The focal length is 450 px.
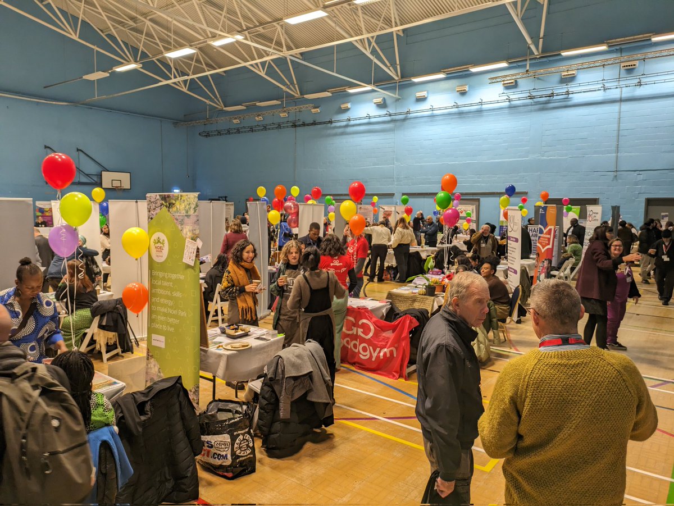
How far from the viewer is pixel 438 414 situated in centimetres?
189

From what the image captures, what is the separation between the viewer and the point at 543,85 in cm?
1293

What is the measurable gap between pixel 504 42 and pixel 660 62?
13.2 feet

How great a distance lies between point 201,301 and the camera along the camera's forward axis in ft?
11.8

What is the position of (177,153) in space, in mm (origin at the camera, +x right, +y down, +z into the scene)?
(-7720, -4847, 21938)

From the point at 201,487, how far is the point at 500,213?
1255 centimetres

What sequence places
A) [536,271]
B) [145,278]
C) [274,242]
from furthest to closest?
[274,242] > [536,271] > [145,278]

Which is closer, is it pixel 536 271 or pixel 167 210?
pixel 167 210

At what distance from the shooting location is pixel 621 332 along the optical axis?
684 centimetres

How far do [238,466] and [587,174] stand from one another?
494 inches

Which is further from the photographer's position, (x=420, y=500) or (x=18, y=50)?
(x=18, y=50)

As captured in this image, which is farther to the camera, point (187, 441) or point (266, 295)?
point (266, 295)

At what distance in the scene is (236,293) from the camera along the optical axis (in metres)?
4.61

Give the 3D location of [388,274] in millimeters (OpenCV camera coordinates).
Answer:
(1303, 541, 11477)

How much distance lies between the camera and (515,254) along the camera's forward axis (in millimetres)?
6156

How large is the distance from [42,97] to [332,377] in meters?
18.2

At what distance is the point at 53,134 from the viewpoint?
17.3m

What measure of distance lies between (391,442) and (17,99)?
1864 centimetres

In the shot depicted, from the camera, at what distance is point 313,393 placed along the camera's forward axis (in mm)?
3467

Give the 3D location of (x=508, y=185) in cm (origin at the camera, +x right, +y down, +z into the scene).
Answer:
(516, -204, 1361)

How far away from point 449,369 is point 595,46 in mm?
12680

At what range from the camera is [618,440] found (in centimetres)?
138

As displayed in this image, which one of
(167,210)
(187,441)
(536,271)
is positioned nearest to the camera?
(187,441)
